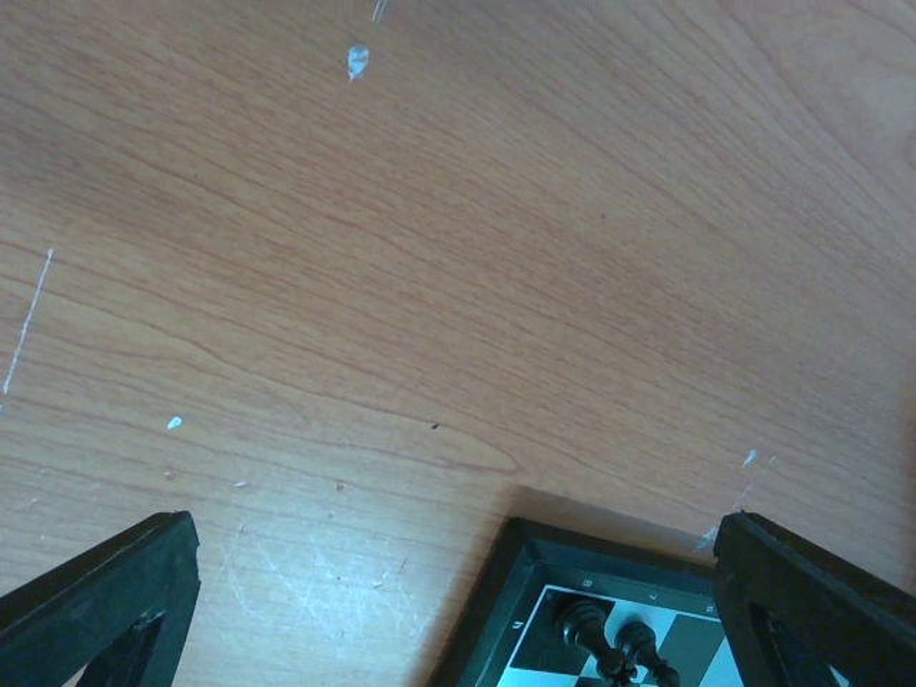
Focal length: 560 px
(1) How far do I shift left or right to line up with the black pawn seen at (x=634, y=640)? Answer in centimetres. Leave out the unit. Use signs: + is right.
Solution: +6.4
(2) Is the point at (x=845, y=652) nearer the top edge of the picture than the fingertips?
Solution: no
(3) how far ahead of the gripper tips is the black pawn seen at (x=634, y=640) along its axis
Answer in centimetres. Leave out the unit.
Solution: 6.5
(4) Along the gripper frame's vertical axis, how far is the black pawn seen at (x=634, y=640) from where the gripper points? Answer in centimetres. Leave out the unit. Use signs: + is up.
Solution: -10.8
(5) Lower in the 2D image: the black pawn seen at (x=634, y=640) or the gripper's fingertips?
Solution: the black pawn seen at (x=634, y=640)
